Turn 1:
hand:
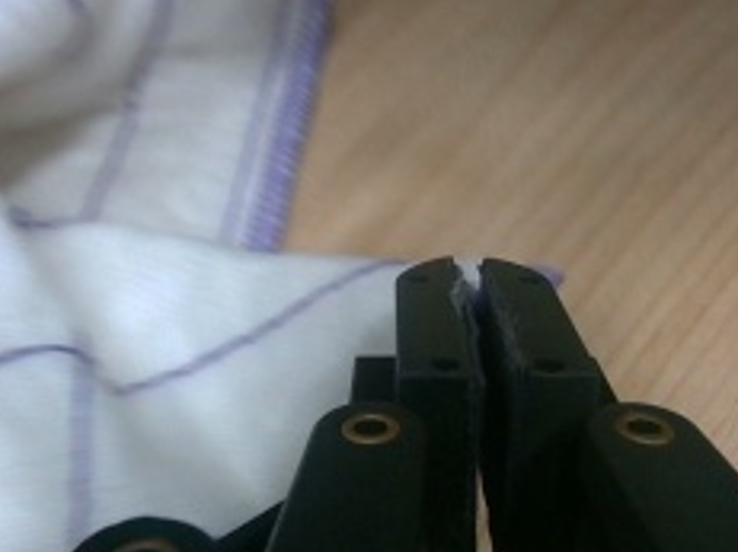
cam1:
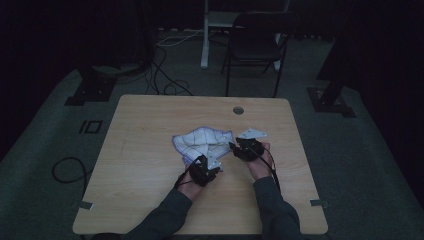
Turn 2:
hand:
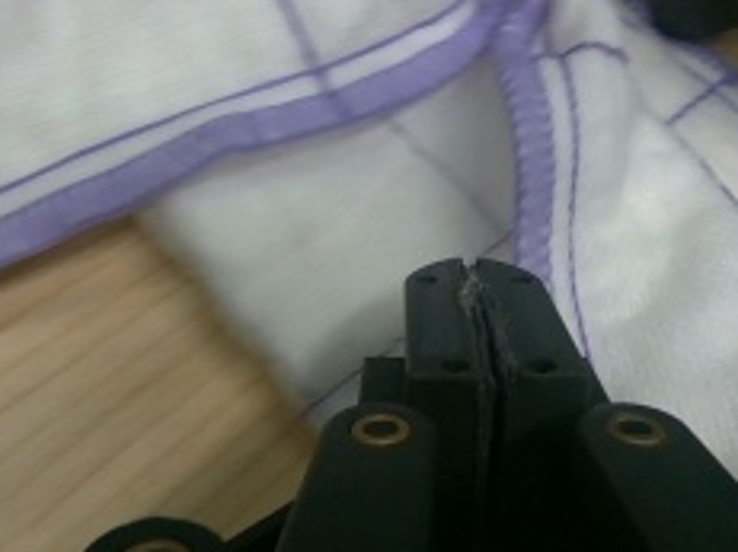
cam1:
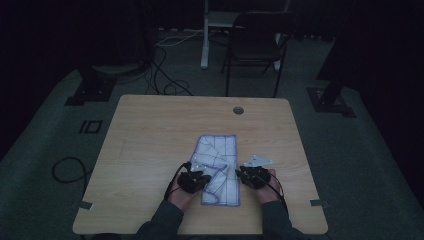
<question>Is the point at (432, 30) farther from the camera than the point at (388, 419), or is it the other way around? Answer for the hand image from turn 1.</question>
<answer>The point at (432, 30).</answer>
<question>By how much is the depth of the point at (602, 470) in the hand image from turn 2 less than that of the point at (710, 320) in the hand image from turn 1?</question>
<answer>68 millimetres.</answer>
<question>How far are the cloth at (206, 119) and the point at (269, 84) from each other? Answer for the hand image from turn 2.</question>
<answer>12 millimetres.</answer>
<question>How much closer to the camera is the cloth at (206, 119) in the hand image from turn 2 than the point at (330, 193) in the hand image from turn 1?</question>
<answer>41 millimetres.</answer>
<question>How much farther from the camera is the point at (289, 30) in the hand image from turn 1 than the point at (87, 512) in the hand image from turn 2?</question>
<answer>78 millimetres.</answer>
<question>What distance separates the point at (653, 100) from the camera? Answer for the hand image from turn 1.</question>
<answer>157 millimetres.</answer>
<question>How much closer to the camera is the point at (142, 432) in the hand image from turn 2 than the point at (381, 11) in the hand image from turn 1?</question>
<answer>76 millimetres.</answer>
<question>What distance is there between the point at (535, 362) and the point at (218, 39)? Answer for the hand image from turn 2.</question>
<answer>77 millimetres.</answer>
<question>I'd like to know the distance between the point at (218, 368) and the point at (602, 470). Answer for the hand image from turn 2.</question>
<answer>69 millimetres.</answer>
